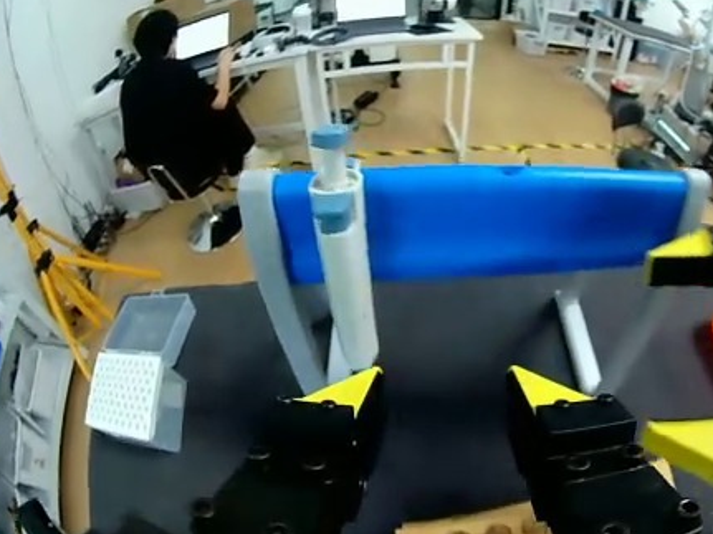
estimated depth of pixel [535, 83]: 2.51 m
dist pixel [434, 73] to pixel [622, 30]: 1.75 m
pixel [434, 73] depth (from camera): 2.82 m
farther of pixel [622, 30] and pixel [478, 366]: pixel [622, 30]
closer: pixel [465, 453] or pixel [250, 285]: pixel [465, 453]
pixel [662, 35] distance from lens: 1.70 m
